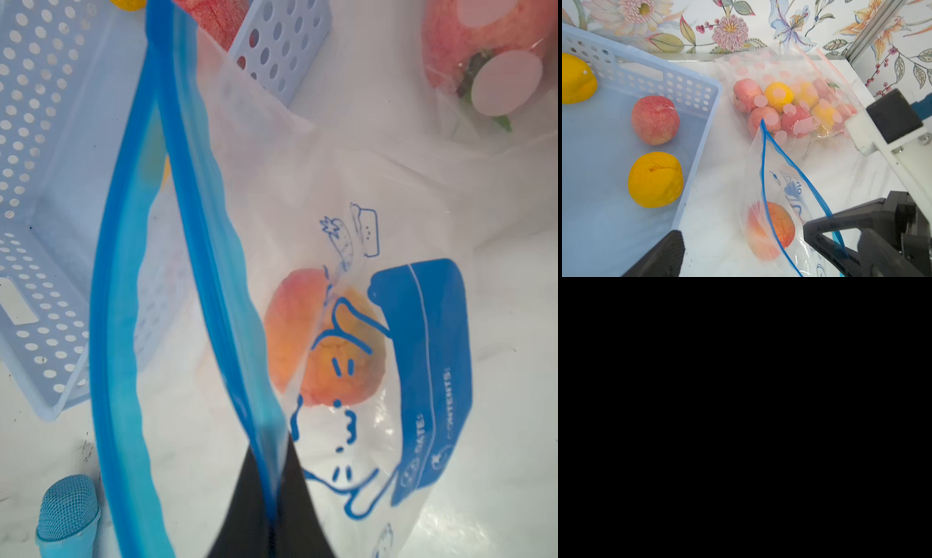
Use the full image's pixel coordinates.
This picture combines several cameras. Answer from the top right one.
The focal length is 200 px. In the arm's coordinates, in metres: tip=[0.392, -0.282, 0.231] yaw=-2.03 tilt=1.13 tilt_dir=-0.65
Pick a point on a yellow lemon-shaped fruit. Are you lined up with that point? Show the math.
Yellow lemon-shaped fruit: at (563, 77)
Going straight down, the gripper lands at: (712, 267)
Gap right in the picture ≈ -0.228 m
Gap up in the picture ≈ 0.186 m
Picture right, in the arm's axes = (cos(yaw), sin(yaw)) = (cos(-2.03), sin(-2.03)) = (-0.443, -0.896)
Picture up, in the arm's axes = (-sin(yaw), cos(yaw)) = (0.896, -0.443)
Move = gap right × picture right + gap up × picture up = -0.228 × (-0.443, -0.896) + 0.186 × (0.896, -0.443) = (0.268, 0.122) m
Goal = tip + move = (0.392, -0.282) + (0.268, 0.122) = (0.660, -0.160) m
Distance to move = √(0.268² + 0.122²) = 0.294 m
Lined up (within 0.02 m)? 0.294 ≥ 0.02, so no
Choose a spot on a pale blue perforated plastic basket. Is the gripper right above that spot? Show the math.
Pale blue perforated plastic basket: at (675, 86)
Going straight down, the gripper lands at: (712, 267)
Gap right in the picture ≈ -0.104 m
Gap up in the picture ≈ 0.225 m
Picture right, in the arm's axes = (cos(yaw), sin(yaw)) = (cos(-2.03), sin(-2.03)) = (-0.443, -0.896)
Picture up, in the arm's axes = (-sin(yaw), cos(yaw)) = (0.896, -0.443)
Move = gap right × picture right + gap up × picture up = -0.104 × (-0.443, -0.896) + 0.225 × (0.896, -0.443) = (0.248, -0.006) m
Goal = tip + move = (0.392, -0.282) + (0.248, -0.006) = (0.640, -0.288) m
Distance to move = √(0.248² + (-0.006)²) = 0.248 m
Lined up (within 0.02 m)? 0.248 ≥ 0.02, so no
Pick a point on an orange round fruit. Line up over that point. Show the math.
Orange round fruit: at (655, 179)
Going straight down, the gripper lands at: (712, 267)
Gap right in the picture ≈ -0.087 m
Gap up in the picture ≈ 0.080 m
Picture right, in the arm's axes = (cos(yaw), sin(yaw)) = (cos(-2.03), sin(-2.03)) = (-0.443, -0.896)
Picture up, in the arm's axes = (-sin(yaw), cos(yaw)) = (0.896, -0.443)
Move = gap right × picture right + gap up × picture up = -0.087 × (-0.443, -0.896) + 0.080 × (0.896, -0.443) = (0.110, 0.043) m
Goal = tip + move = (0.392, -0.282) + (0.110, 0.043) = (0.502, -0.239) m
Distance to move = √(0.110² + 0.043²) = 0.118 m
Lined up to begin with (within 0.02 m)? 0.118 ≥ 0.02, so no
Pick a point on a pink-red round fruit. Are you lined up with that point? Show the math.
Pink-red round fruit: at (654, 120)
Going straight down, the gripper lands at: (712, 267)
Gap right in the picture ≈ -0.113 m
Gap up in the picture ≈ 0.156 m
Picture right, in the arm's axes = (cos(yaw), sin(yaw)) = (cos(-2.03), sin(-2.03)) = (-0.443, -0.896)
Picture up, in the arm's axes = (-sin(yaw), cos(yaw)) = (0.896, -0.443)
Move = gap right × picture right + gap up × picture up = -0.113 × (-0.443, -0.896) + 0.156 × (0.896, -0.443) = (0.190, 0.032) m
Goal = tip + move = (0.392, -0.282) + (0.190, 0.032) = (0.582, -0.250) m
Distance to move = √(0.190² + 0.032²) = 0.193 m
Lined up (within 0.02 m)? 0.193 ≥ 0.02, so no
